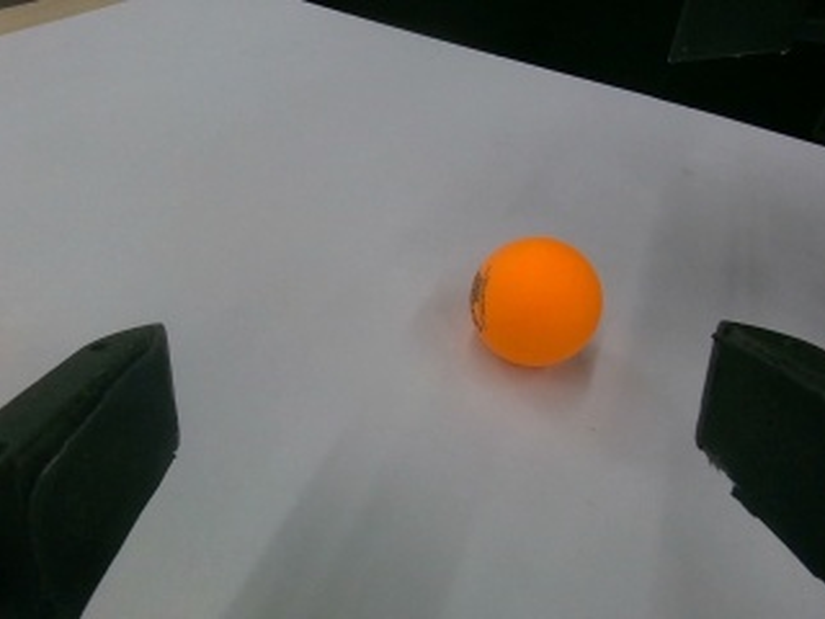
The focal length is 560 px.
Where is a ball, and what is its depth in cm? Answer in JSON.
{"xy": [537, 300], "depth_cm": 15.7}
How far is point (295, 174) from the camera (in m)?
0.25
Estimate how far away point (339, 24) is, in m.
0.39
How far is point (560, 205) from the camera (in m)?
0.25
